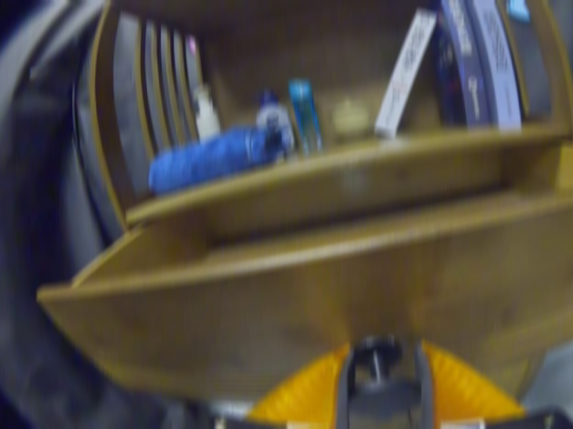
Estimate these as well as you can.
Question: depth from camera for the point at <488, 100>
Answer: roughly 0.312 metres

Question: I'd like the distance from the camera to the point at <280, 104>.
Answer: roughly 0.595 metres

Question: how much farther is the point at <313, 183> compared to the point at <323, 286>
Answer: roughly 0.292 metres

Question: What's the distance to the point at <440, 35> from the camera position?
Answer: roughly 0.347 metres

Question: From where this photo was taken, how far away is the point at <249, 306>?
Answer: roughly 0.144 metres

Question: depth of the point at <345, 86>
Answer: roughly 0.559 metres

